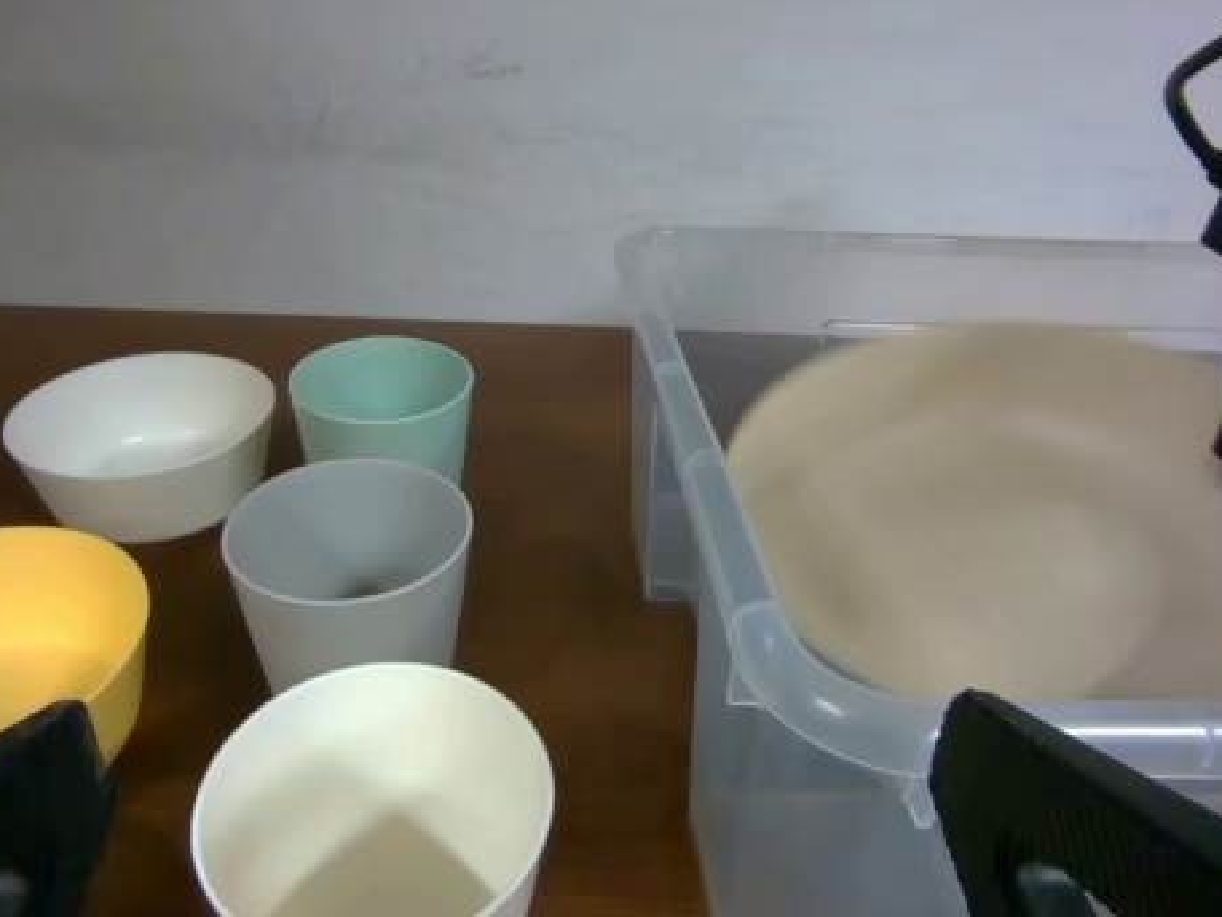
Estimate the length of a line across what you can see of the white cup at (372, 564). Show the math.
True size ≈ 7.1 cm
Edges: (237, 587), (467, 549)
Size in the image = √((467 - 237)² + (587 - 549)²) = 233 px
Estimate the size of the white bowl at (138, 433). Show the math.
True size ≈ 11.3 cm
Edges: (6, 446), (266, 446)
Size in the image = 266 - 6 = 260 px
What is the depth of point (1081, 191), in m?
0.578
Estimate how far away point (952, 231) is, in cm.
59.4
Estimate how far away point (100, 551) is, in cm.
32.0
